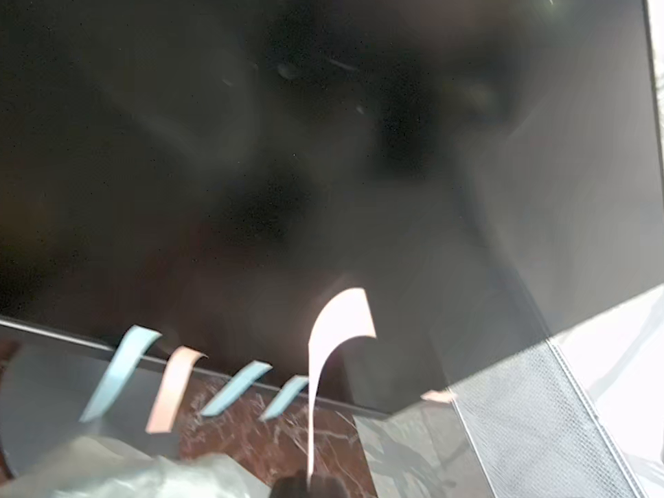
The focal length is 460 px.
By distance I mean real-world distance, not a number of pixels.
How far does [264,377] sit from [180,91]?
28.8cm

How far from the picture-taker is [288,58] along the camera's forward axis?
180 millimetres

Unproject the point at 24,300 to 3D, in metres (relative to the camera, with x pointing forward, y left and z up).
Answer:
(0.245, 0.169, -0.026)

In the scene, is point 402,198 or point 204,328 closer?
point 402,198

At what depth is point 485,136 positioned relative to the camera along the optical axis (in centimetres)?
24.7

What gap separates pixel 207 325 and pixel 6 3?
0.218 meters

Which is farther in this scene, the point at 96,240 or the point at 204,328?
the point at 204,328

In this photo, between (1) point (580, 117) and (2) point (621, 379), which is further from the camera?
(2) point (621, 379)

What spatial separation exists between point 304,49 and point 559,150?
0.173m

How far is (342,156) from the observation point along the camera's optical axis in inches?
9.00

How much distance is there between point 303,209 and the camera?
25.3cm

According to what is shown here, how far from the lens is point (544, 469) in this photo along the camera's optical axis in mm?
782

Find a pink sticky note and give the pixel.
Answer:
(336, 328)

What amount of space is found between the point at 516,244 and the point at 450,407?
0.627 metres

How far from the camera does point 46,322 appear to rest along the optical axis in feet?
0.872

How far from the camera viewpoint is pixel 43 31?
147 millimetres

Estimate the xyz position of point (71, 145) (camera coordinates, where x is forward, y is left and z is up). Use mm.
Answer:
(183, 107, 40)

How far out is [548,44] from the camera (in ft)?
0.690
